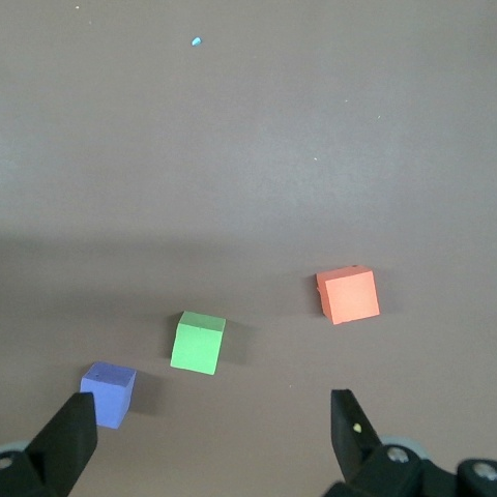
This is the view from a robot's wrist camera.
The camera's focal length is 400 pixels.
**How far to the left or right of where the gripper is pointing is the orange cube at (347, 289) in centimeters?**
right by 14.9

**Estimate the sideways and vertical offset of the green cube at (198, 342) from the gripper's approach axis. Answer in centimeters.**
left by 4.0 and down by 9.9

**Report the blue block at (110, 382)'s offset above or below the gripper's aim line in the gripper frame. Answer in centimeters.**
down by 15.7

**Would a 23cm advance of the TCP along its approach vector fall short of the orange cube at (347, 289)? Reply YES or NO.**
YES.

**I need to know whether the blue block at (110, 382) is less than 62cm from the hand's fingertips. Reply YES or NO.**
YES.

